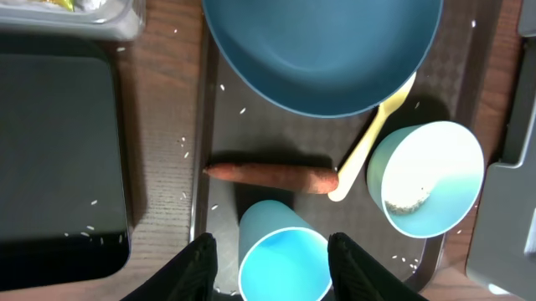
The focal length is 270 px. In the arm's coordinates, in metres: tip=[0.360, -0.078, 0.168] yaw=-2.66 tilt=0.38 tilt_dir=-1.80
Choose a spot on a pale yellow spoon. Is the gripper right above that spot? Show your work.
Pale yellow spoon: pixel (348, 172)
Spot straight below the gripper: (224, 155)
Error right in the picture ≈ 0.128 m
Error up in the picture ≈ -0.022 m
Picture right, in the arm's axes = (cos(yaw), sin(yaw)) = (cos(-2.66), sin(-2.66)) = (-0.886, -0.463)
Picture up, in the arm's axes = (-sin(yaw), cos(yaw)) = (0.463, -0.886)
Move = error right * picture right + error up * picture up = 0.128 * (-0.886, -0.463) + (-0.022) * (0.463, -0.886) = (-0.124, -0.040) m
Goal = tip + move = (0.360, -0.078) + (-0.124, -0.040) = (0.236, -0.118) m
Length of the move = sqrt((-0.124)^2 + (-0.040)^2) = 0.130 m
Lined up (within 0.02 m)? 0.130 >= 0.02, so no
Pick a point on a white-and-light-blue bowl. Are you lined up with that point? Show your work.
White-and-light-blue bowl: pixel (429, 153)
Spot straight below the gripper: (224, 155)
Error right in the picture ≈ 0.225 m
Error up in the picture ≈ -0.004 m
Picture right, in the arm's axes = (cos(yaw), sin(yaw)) = (cos(-2.66), sin(-2.66)) = (-0.886, -0.463)
Picture up, in the arm's axes = (-sin(yaw), cos(yaw)) = (0.463, -0.886)
Move = error right * picture right + error up * picture up = 0.225 * (-0.886, -0.463) + (-0.004) * (0.463, -0.886) = (-0.201, -0.101) m
Goal = tip + move = (0.360, -0.078) + (-0.201, -0.101) = (0.159, -0.179) m
Length of the move = sqrt((-0.201)^2 + (-0.101)^2) = 0.225 m
Lined up (within 0.02 m)? 0.225 >= 0.02, so no
